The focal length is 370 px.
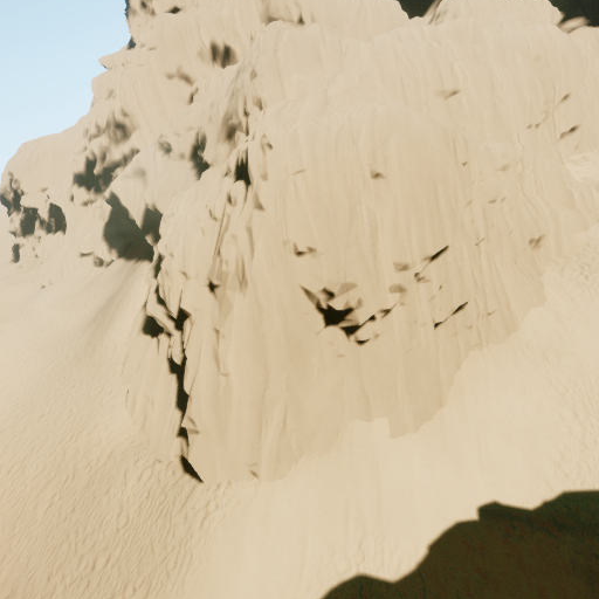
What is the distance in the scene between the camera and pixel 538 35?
30.5 meters

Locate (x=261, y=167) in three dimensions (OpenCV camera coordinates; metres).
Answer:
(-1.62, -5.51, 15.47)

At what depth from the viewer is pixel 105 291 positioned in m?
30.3

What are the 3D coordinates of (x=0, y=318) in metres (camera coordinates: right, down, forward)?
(-26.64, 1.71, 32.00)

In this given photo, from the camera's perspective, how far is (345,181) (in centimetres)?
1418

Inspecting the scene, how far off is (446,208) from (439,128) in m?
4.27

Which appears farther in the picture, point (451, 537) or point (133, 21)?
point (133, 21)

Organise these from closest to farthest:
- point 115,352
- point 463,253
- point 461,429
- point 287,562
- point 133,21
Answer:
point 287,562
point 461,429
point 463,253
point 115,352
point 133,21

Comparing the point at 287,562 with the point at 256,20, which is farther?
the point at 256,20

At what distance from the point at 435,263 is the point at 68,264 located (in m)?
37.6

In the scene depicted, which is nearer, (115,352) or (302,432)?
(302,432)

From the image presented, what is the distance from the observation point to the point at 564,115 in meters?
30.6

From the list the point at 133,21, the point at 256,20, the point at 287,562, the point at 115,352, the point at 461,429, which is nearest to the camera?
the point at 287,562

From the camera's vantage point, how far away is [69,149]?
51.4 m

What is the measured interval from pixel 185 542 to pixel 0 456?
39.9 feet

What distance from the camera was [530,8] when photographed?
3877 centimetres

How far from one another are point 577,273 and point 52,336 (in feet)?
112

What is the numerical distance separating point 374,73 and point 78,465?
2614cm

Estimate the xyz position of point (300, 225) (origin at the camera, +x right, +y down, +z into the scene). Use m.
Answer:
(-0.01, -2.79, 14.00)

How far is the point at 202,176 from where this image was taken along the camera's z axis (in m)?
21.8

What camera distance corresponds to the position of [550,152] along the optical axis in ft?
99.0

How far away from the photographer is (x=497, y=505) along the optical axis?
12.2 metres

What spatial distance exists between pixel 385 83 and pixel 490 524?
2342 cm
